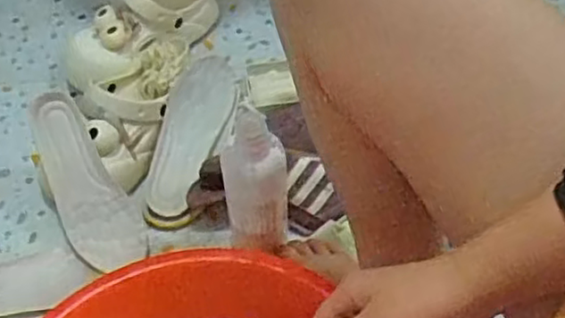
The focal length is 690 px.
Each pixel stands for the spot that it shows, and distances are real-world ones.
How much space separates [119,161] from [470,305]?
508 mm

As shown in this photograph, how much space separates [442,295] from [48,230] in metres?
0.540

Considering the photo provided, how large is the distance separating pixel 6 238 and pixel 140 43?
0.301 m

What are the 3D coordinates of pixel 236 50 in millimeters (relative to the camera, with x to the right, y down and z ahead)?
(-66, -150, 967)

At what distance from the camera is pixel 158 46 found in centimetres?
87.6

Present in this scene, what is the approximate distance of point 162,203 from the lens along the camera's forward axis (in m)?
0.791

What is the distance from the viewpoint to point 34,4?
106.2 cm

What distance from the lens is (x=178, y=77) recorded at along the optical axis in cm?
84.5

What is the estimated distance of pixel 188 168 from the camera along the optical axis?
0.821m

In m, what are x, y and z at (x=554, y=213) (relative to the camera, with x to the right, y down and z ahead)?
(0.146, 0.030, 0.383)

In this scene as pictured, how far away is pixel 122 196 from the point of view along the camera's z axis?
0.781 metres

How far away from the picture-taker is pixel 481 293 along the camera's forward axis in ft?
1.288

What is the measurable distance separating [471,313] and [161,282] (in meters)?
0.317

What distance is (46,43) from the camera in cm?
99.4

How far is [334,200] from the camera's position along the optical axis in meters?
0.773

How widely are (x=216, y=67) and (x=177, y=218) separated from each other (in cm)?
20.7

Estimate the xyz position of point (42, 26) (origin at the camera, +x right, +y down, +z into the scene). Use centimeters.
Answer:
(-36.3, -19.9, 102.1)
